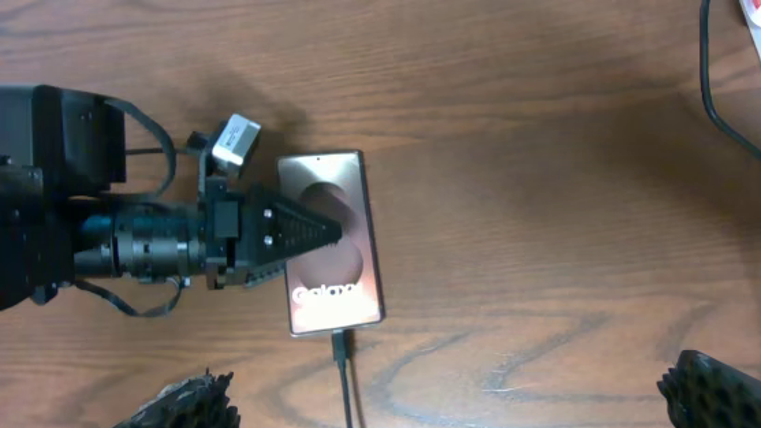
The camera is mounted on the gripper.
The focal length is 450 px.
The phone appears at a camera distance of 395 mm.
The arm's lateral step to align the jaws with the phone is 91 mm left.
